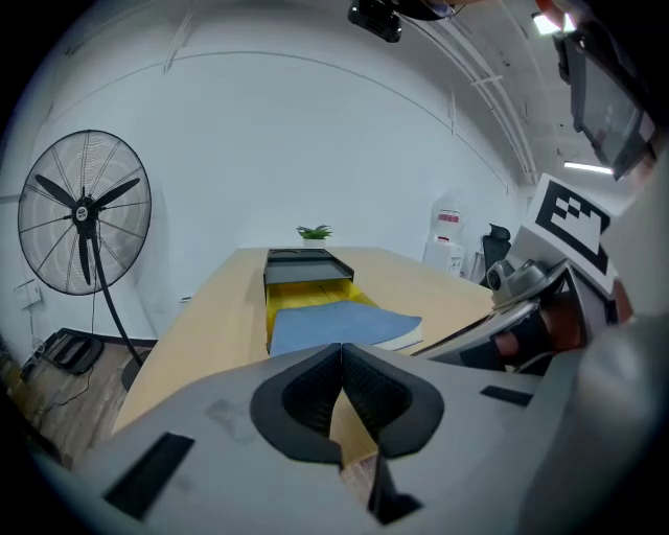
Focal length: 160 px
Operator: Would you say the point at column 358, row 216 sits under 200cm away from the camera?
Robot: Yes
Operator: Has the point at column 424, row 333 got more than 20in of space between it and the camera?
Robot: No
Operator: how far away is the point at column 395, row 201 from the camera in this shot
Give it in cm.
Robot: I'd say 115.1cm.
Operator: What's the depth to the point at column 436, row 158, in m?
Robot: I'd say 1.184m.
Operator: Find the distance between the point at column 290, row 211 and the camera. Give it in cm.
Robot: Close to 89.7cm.
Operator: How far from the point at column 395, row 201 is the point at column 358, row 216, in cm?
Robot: About 36.3cm.
